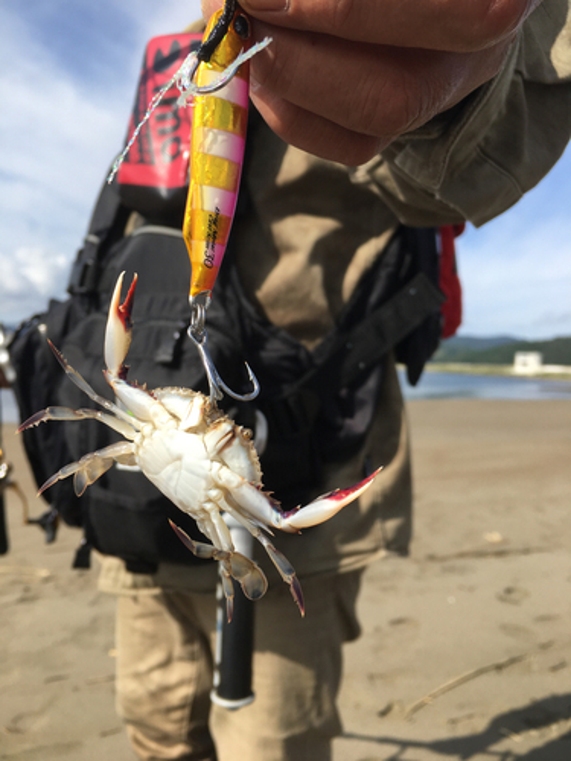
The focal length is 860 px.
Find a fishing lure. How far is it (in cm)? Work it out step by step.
Location: (216, 169)
Edge pixels: (210, 394), (226, 8)
Apparent size = √((226 − 210)² + (394 − 8)²) = 386 px
Real size ≈ 8.3 cm
Depth = focal length × real size ÷ apparent size = 860 × 8.3 ÷ 386 = 18.5 cm
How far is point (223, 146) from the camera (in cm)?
18.4
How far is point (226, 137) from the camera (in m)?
0.185
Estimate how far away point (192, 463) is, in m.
0.211
